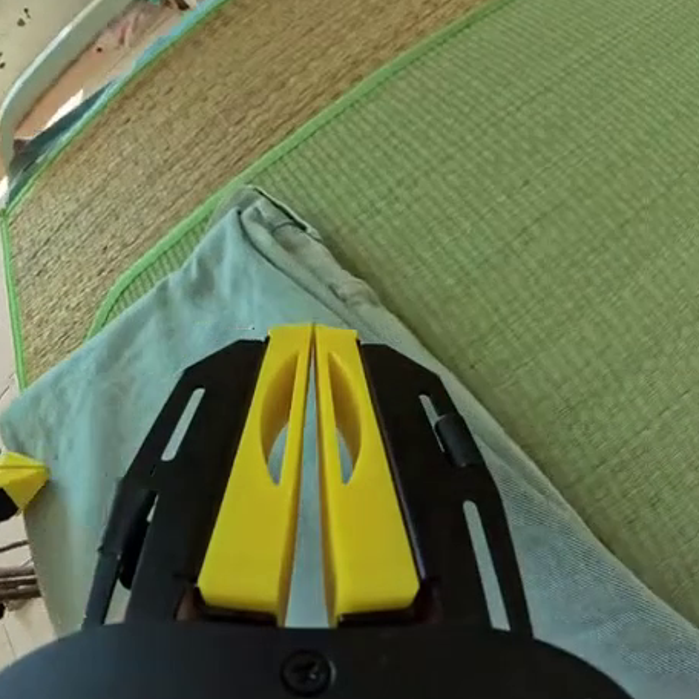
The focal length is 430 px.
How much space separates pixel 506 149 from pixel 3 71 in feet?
8.793

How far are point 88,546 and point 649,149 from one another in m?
0.431

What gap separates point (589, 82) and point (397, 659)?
0.325m

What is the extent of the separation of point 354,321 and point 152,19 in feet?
7.403

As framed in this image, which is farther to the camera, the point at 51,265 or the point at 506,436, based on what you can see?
the point at 51,265

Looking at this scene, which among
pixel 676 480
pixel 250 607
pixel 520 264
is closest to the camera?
pixel 250 607

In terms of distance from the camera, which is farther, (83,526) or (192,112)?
(192,112)

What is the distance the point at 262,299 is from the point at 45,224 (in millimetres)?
348

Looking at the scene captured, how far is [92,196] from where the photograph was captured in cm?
36.5

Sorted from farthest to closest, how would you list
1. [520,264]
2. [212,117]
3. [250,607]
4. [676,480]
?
[212,117] > [520,264] > [676,480] > [250,607]

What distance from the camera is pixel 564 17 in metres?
0.248

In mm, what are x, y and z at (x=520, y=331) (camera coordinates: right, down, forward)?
(89, -9, 215)

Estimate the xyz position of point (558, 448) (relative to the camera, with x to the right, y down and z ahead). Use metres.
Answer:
(0.103, 0.048, 0.195)

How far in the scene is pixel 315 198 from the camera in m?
0.277

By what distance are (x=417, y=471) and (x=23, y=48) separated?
8.963 ft

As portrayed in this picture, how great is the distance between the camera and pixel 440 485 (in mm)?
78

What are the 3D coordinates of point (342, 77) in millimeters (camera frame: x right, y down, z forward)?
(-2, -213, 299)

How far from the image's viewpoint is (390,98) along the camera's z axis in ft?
0.914

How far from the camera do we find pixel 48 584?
230 mm

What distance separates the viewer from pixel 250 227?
0.777 feet

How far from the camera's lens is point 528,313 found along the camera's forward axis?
21.6 centimetres

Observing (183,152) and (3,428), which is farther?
(183,152)

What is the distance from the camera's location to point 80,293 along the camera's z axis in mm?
332
